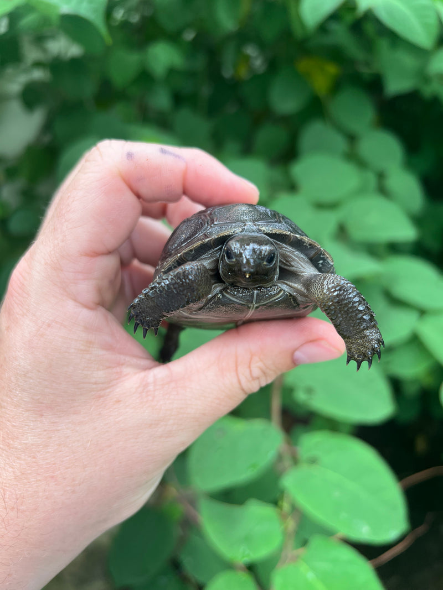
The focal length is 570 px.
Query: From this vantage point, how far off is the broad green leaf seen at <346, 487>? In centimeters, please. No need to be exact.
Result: Approximately 25 cm
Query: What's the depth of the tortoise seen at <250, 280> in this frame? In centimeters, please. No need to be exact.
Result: Approximately 22 cm
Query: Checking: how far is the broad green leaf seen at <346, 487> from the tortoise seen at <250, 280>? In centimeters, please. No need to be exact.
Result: Approximately 10 cm
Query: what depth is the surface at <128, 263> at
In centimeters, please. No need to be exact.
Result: Approximately 33 cm
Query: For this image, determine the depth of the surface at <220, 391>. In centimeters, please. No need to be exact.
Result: Approximately 24 cm
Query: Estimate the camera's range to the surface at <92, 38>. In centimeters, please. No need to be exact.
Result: Approximately 28 cm
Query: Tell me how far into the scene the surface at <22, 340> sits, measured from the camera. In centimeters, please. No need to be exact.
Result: Approximately 23 cm
